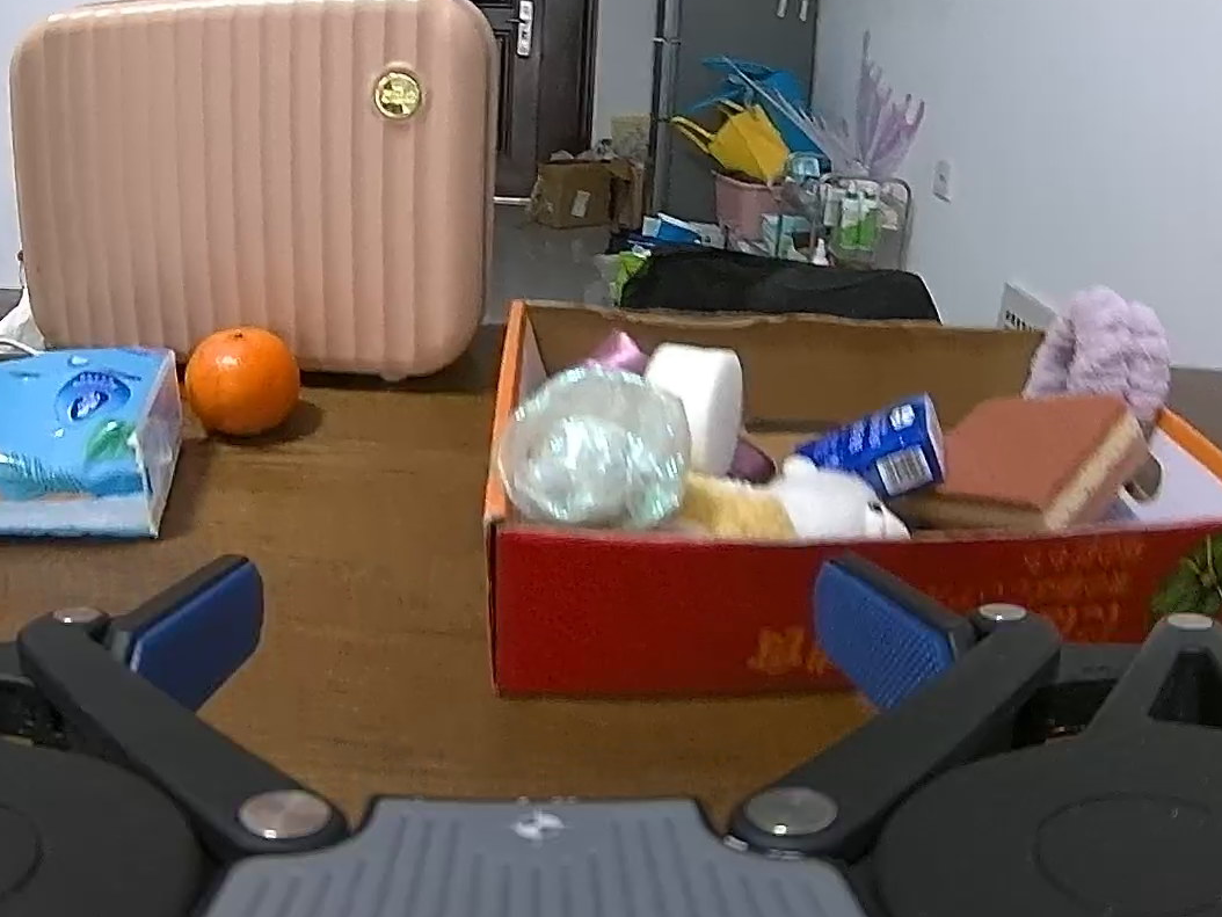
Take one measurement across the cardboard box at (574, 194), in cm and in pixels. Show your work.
Real size ~ 38.9 cm
Edge pixels: (532, 194), (611, 194)
Size in the image = 611 - 532 = 79 px
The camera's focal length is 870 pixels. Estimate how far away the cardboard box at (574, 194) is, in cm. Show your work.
Depth = focal length * real size / size in the image = 870 * 38.9 / 79 = 428.4 cm
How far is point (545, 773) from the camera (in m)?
0.24
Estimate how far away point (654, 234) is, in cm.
292.8
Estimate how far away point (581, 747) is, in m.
0.26
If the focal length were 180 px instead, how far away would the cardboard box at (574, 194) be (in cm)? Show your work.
Depth = focal length * real size / size in the image = 180 * 38.9 / 79 = 88.6 cm
